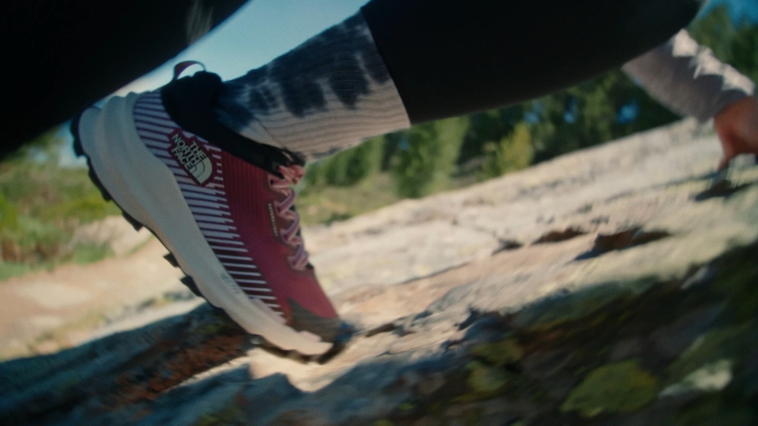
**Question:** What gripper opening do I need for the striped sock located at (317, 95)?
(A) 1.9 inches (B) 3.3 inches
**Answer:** (B) 3.3 inches

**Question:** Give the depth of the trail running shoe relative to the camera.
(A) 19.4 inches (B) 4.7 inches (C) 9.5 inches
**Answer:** (A) 19.4 inches

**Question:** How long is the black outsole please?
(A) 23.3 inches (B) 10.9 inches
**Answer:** (B) 10.9 inches

